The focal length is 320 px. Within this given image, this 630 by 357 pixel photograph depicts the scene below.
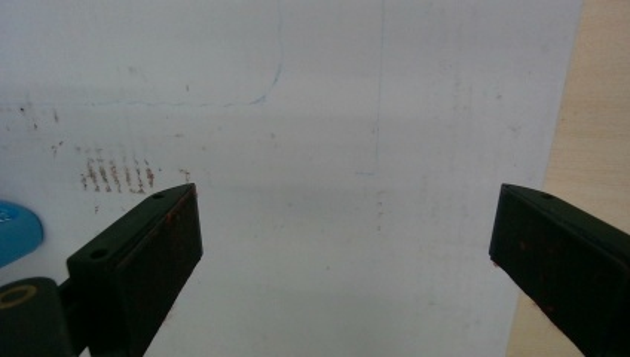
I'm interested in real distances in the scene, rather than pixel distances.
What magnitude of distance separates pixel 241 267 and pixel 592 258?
0.262m

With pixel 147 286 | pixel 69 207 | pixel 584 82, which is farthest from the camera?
pixel 69 207

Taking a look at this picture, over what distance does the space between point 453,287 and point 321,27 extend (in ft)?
0.747

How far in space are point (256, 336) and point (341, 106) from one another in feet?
0.751

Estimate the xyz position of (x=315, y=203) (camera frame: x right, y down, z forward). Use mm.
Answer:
(1, 20, 261)

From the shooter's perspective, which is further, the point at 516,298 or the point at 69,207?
the point at 69,207

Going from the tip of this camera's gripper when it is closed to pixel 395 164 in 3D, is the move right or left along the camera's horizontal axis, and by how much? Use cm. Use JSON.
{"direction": "right", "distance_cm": 5.2}

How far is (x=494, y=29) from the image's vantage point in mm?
210

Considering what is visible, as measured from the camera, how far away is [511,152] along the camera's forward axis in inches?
9.04

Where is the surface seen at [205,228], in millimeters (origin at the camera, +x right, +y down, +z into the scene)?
(-95, 44, 282)

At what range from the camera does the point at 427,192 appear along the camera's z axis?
0.246m

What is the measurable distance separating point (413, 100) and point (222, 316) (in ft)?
0.842

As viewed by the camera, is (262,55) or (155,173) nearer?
(262,55)

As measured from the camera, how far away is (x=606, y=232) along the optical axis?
0.217 feet

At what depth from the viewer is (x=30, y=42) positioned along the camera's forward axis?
25.5 centimetres

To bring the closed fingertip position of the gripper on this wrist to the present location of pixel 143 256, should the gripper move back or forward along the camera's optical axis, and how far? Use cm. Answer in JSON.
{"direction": "back", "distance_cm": 4.7}

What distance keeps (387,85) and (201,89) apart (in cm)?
14.0

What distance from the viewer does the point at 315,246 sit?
0.272 metres

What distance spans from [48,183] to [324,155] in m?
0.254

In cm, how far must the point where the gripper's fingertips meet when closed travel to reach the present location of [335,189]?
14.3

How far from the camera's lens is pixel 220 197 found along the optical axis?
0.890 feet

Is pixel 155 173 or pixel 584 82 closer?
pixel 584 82

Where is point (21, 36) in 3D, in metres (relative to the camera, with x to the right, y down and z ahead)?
(-0.232, -0.112, 0.255)

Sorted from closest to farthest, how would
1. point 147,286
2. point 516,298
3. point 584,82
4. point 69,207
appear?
point 147,286 → point 584,82 → point 516,298 → point 69,207

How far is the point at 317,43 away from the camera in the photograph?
22.7 centimetres

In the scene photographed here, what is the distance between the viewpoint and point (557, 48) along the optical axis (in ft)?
0.684

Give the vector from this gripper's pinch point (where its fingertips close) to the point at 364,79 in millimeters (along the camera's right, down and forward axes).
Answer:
(27, -77, 117)
